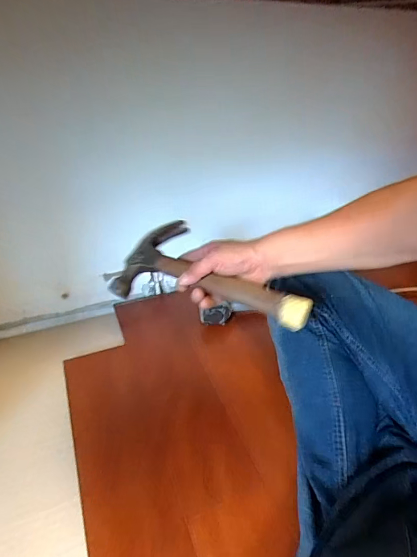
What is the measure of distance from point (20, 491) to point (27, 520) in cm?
4.7

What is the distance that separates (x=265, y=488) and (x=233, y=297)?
28.8cm

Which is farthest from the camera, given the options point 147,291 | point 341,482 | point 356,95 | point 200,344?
point 356,95

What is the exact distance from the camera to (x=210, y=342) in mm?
736

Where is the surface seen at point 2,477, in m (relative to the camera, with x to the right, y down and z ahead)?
(-0.312, 0.301, 0.526)

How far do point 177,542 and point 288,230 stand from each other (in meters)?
0.44

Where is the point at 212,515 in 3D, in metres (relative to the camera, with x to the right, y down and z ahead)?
(0.006, 0.326, 0.479)

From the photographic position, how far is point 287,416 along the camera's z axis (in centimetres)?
60.6

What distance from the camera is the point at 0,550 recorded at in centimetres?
44.9

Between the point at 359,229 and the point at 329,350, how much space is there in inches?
7.09

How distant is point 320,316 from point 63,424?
1.536 ft

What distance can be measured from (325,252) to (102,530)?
18.41 inches

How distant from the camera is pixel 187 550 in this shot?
0.45 m

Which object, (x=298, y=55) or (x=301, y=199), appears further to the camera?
(x=301, y=199)

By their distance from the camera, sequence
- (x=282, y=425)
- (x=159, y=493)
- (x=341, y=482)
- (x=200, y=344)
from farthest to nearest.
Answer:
(x=200, y=344), (x=282, y=425), (x=159, y=493), (x=341, y=482)

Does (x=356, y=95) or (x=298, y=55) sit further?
(x=356, y=95)

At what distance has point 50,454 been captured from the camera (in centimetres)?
55.7

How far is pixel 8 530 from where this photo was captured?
0.47 m

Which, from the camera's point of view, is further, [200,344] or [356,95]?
[356,95]

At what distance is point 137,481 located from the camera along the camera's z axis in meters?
0.50

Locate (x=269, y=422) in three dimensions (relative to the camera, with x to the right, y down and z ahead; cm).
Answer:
(10.5, 24.6, 59.5)

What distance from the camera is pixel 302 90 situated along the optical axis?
33.83 inches

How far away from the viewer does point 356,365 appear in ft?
1.63
